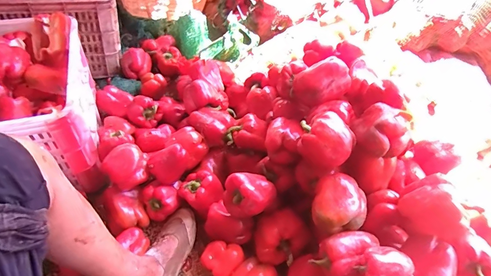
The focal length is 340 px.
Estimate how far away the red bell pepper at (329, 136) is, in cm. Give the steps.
Opposite edges: (341, 118), (309, 163)
True span ~ 10.7 cm
Span in the image = sqrt((341 - 309)**2 + (163 - 118)**2) = 55 px
Depth = focal length * true span / span in the image = 340 * 10.7 / 55 = 66.1 cm
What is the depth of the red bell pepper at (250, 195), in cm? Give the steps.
Opposite edges: (223, 195), (277, 195)
True span ~ 11.1 cm
Span in the image = 277 - 223 = 54 px
Depth = focal length * true span / span in the image = 340 * 11.1 / 54 = 69.9 cm
